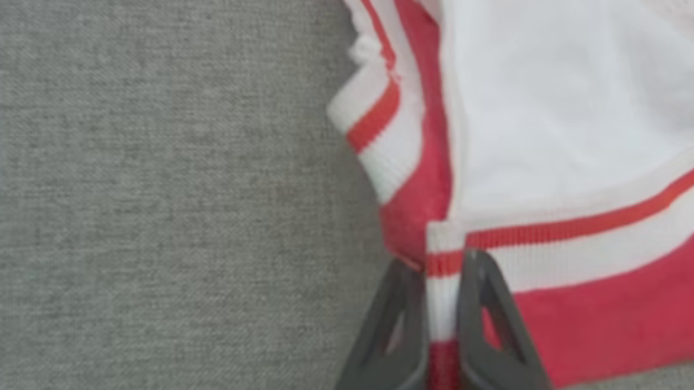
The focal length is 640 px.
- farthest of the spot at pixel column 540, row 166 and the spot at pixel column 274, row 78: the spot at pixel column 274, row 78
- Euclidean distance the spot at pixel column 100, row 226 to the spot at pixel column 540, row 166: 98 mm
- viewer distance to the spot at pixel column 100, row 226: 143 mm
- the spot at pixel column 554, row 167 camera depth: 139 mm
